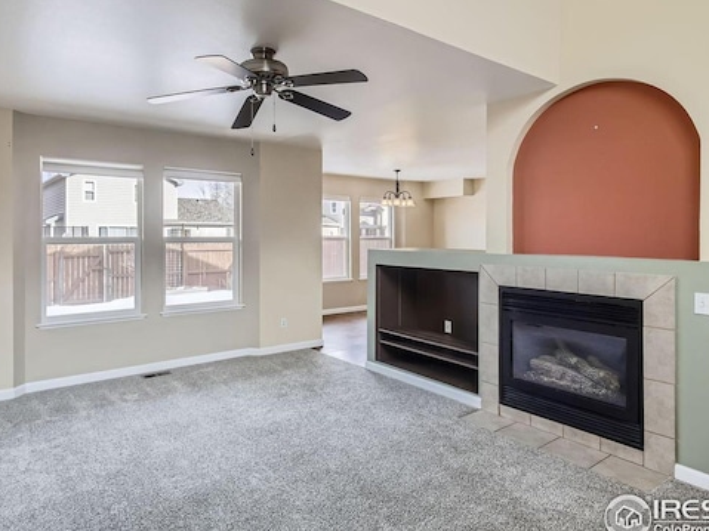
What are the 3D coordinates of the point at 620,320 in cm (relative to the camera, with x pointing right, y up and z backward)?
(165, -34, -321)

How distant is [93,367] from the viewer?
15.0 ft

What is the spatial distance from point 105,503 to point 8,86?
294 centimetres

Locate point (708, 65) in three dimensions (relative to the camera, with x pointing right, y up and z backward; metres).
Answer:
(1.98, 1.13, -2.90)

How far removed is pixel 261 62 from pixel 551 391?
9.57ft

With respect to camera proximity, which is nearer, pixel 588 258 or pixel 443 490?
pixel 443 490

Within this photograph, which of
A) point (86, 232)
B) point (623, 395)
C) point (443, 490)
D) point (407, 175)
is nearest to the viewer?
point (443, 490)

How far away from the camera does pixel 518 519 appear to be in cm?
245

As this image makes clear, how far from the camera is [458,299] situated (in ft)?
16.2

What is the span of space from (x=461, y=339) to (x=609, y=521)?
2.36 meters

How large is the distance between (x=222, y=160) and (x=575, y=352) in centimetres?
395

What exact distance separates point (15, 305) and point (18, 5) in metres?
2.83

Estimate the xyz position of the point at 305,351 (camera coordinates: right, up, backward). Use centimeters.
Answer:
(-61, -104, -590)

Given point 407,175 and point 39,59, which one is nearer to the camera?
point 39,59

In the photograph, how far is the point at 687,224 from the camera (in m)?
3.15

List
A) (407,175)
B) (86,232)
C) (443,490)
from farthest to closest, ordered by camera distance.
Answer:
(407,175), (86,232), (443,490)

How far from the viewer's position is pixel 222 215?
553 cm

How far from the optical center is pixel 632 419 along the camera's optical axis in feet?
10.4

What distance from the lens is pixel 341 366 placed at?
5274 mm

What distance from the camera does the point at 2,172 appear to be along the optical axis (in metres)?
3.87

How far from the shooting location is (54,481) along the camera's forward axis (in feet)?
8.62

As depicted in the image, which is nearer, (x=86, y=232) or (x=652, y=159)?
(x=652, y=159)

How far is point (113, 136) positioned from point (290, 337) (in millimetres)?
3013
